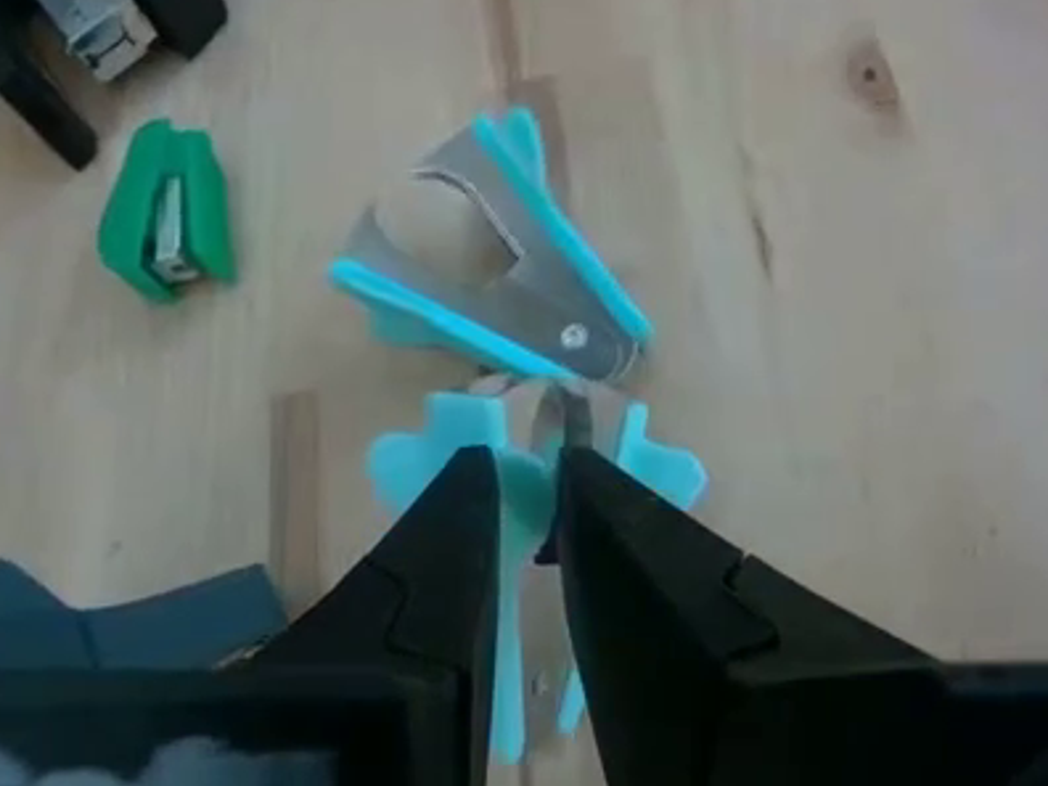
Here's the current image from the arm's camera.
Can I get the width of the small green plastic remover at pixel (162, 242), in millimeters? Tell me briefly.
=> Probably around 26 mm.
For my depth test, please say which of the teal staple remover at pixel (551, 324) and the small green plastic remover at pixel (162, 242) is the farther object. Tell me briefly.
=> The small green plastic remover is further away.
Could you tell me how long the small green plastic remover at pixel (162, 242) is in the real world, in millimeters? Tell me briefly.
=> That's around 40 mm.
